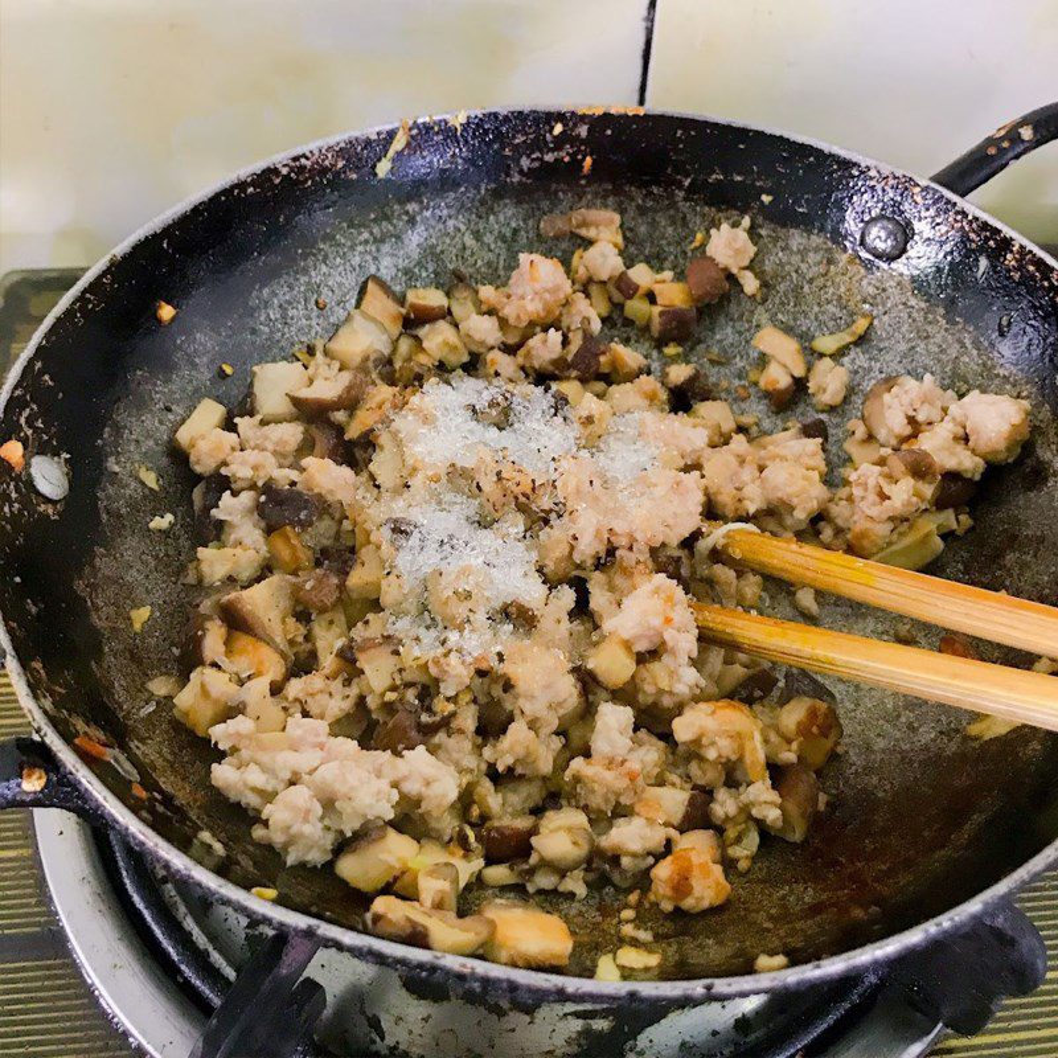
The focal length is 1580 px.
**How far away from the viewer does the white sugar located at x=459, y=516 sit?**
~38.2 cm

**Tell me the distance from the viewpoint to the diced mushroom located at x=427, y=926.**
~30.5 cm

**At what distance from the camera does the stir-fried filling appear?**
~37.1 cm

